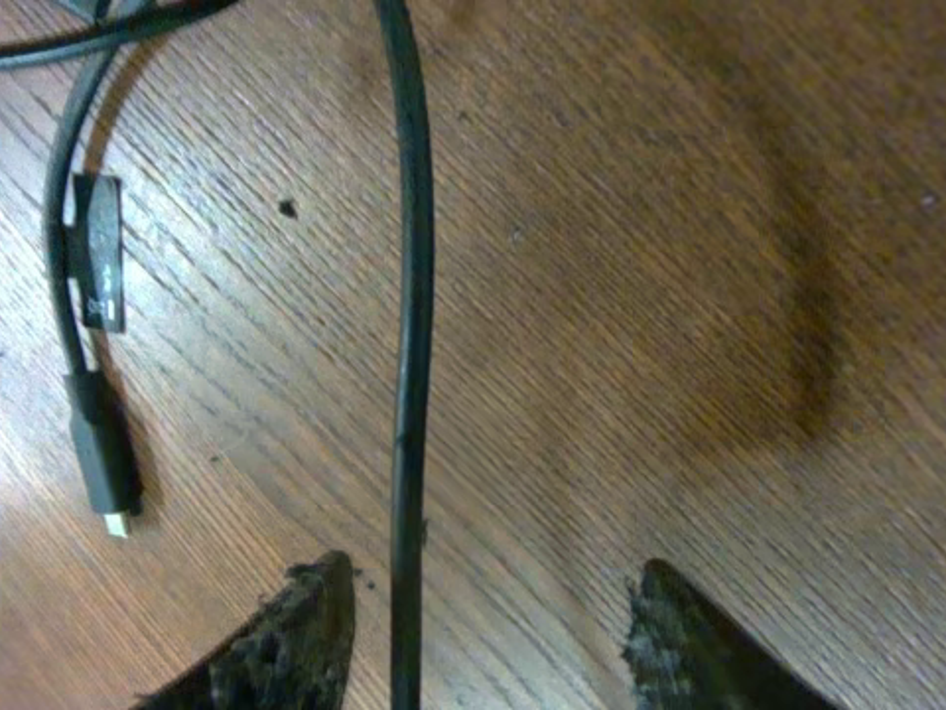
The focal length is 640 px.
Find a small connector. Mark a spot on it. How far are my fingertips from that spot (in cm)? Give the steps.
Where the fingertips would meet: pixel (499, 588), depth ~ 9.5 cm
Small connector: pixel (101, 436), depth ~ 15.1 cm
Ahead = object depth - fingertip depth = 15.1 - 9.5 = 5.6 cm
Right of the fingertips ~ -9.5 cm
Down from the fingertips ~ -1.5 cm
Total distance = sqrt(ahead**2 + right**2 + down**2) = sqrt(5.6**2 + (-9.5)**2 + (-1.5)**2) = 11.1 cm
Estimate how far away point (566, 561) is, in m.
0.121
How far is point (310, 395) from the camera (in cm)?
13.4
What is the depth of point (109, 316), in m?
0.149
